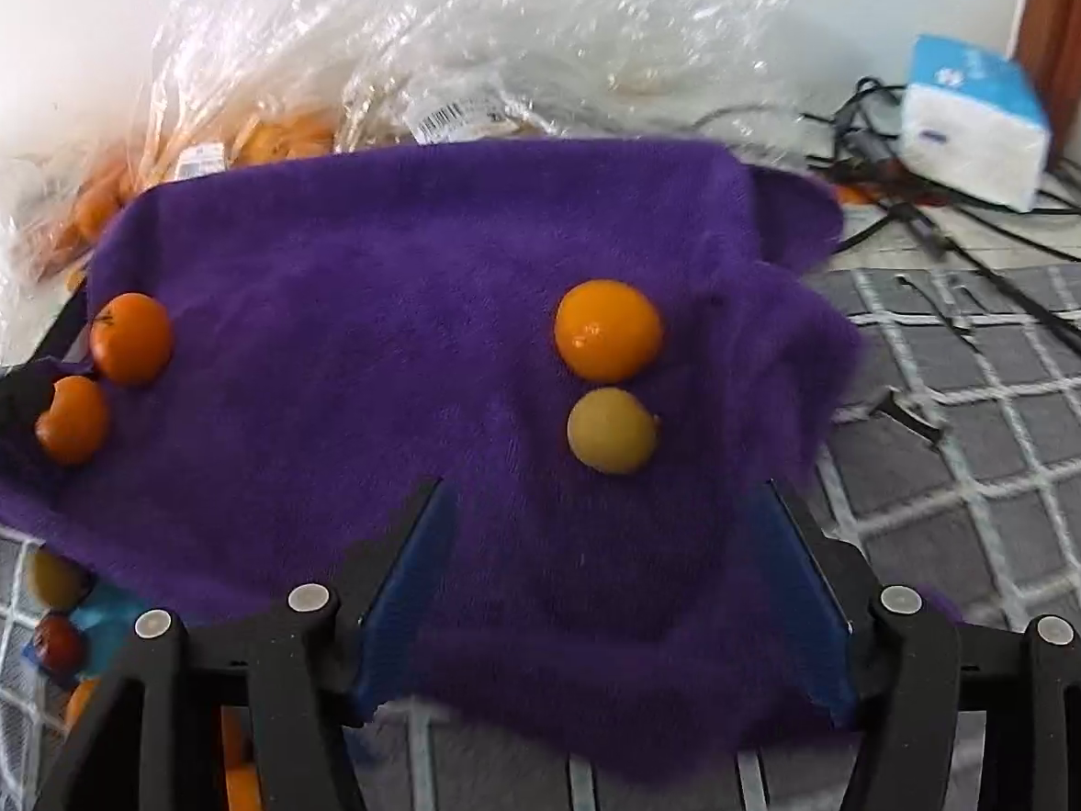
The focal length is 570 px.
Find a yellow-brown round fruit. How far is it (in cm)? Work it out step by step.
Location: (611, 431)
Edge pixels: (578, 401), (644, 464)
Apparent size = sqrt((644 - 578)^2 + (464 - 401)^2) = 91 px
Physical size: about 2.6 cm
Distance from the camera = focal length * physical size / apparent size = 570 * 2.6 / 91 = 16.3 cm
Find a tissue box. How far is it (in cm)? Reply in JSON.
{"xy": [973, 124], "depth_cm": 24.3}
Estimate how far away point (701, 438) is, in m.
0.17
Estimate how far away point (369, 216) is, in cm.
25.0
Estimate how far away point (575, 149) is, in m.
0.23
